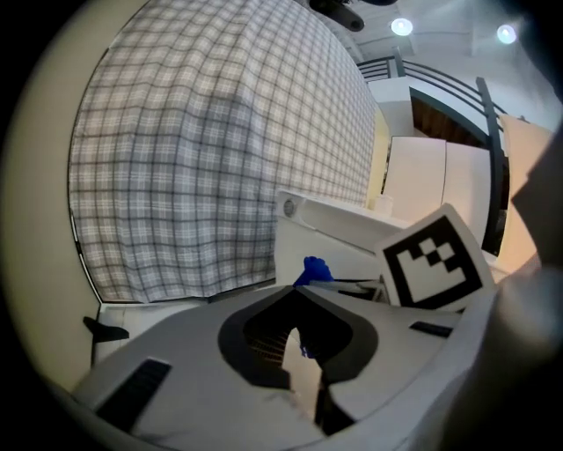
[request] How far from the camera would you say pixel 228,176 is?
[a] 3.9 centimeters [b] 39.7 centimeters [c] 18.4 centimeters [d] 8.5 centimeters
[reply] b
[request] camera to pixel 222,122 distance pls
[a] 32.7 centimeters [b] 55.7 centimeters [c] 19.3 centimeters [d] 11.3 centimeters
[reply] a
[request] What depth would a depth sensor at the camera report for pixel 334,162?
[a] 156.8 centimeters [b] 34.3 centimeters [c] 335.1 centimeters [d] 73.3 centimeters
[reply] d
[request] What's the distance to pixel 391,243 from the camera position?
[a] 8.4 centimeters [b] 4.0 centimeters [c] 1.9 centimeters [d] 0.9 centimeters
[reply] a
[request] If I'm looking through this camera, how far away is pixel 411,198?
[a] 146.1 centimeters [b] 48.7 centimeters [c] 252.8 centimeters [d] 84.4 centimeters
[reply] a
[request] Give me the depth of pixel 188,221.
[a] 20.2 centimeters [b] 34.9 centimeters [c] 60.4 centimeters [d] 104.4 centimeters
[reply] b
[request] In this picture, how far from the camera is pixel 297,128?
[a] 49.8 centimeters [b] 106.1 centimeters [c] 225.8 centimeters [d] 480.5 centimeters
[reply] a
